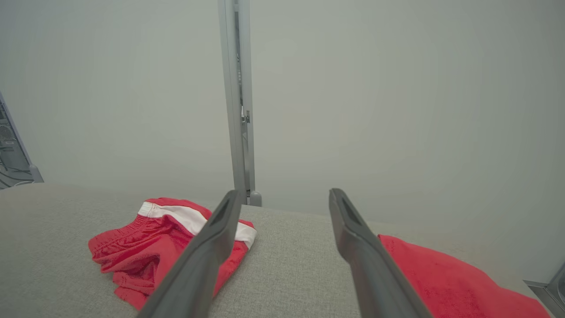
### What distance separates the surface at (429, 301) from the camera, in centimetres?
20.6 centimetres

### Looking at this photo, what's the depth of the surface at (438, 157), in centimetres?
55.2 centimetres

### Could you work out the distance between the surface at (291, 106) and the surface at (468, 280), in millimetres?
510 millimetres

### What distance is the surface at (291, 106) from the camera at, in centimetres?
59.4 centimetres

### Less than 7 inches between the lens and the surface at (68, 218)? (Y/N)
N

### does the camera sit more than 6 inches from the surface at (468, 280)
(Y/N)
Y

